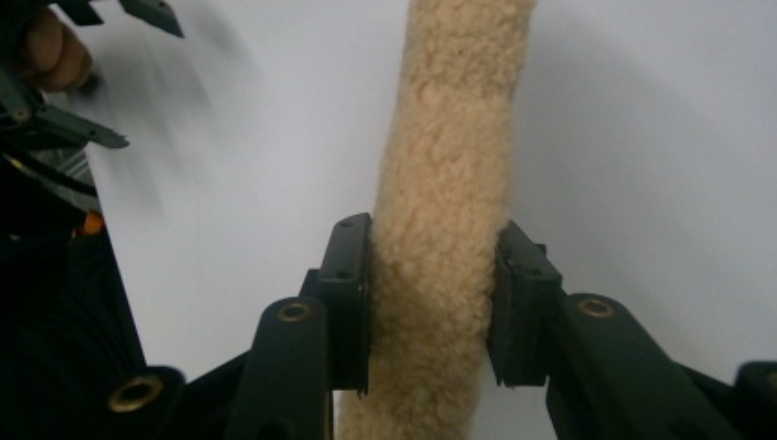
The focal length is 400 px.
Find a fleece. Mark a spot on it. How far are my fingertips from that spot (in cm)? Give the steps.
Where the fingertips would meet: pixel (419, 242), depth ≈ 11.2 cm
Fleece: pixel (440, 208), depth ≈ 8.9 cm
Forward = object depth − fingertip depth = 8.9 − 11.2 = -2.3 cm
Right of the fingertips ≈ 0.3 cm
Down from the fingertips ≈ -0.9 cm
Distance = √(forward² + right² + down²) = √((-2.3)² + 0.3² + (-0.9)²) = 2.5 cm
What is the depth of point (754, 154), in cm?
19.2
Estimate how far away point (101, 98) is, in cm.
31.6
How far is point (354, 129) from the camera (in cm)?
25.1
